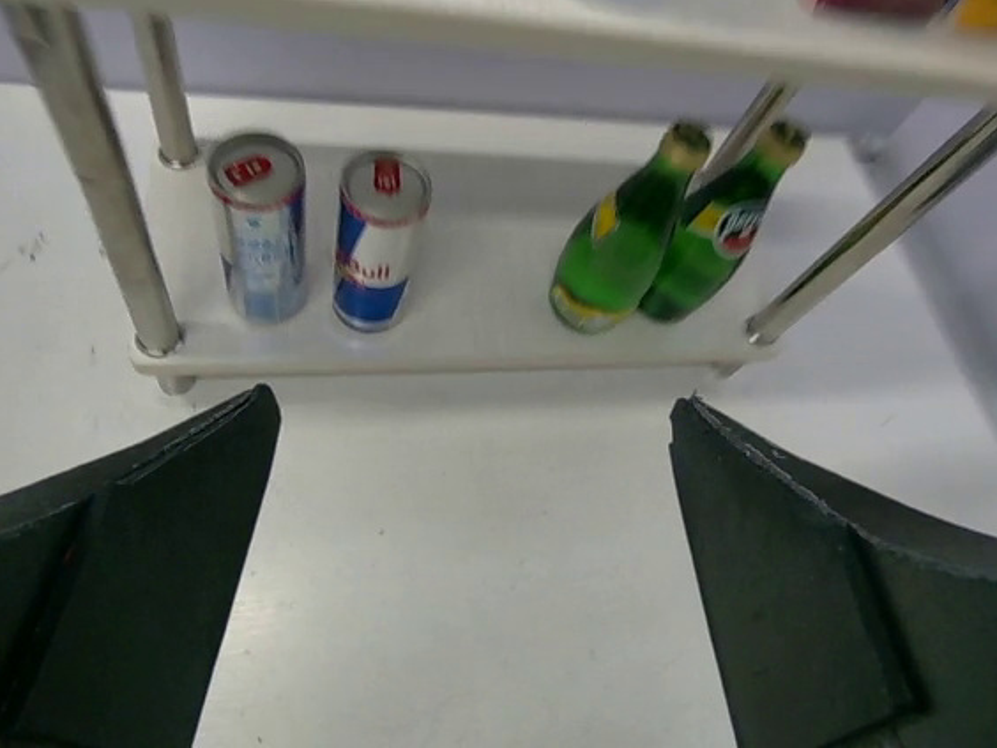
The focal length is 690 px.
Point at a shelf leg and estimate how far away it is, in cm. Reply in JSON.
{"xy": [990, 128], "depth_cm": 37.2}
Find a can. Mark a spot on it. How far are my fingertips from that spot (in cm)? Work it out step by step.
Where the fingertips would meet: pixel (471, 410), depth ≈ 14.9 cm
Can: pixel (386, 190), depth ≈ 39.1 cm
Forward = object depth - fingertip depth = 39.1 - 14.9 = 24.2 cm
Right of the fingertips ≈ -5.8 cm
Down from the fingertips ≈ -9.6 cm
Total distance = √(forward² + right² + down²) = √(24.2² + (-5.8)² + (-9.6)²) = 26.7 cm
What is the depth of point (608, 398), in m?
0.587
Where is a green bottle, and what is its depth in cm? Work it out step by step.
Pixel: (610, 260)
Edge pixels: (596, 207), (667, 242)
Apparent size = √((667 - 596)² + (242 - 207)²) = 79 px
True size ≈ 5.2 cm
Distance from the camera = focal length · true size / apparent size = 690 · 5.2 / 79 = 45.4 cm
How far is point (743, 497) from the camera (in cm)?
10.7
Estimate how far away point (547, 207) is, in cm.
58.8
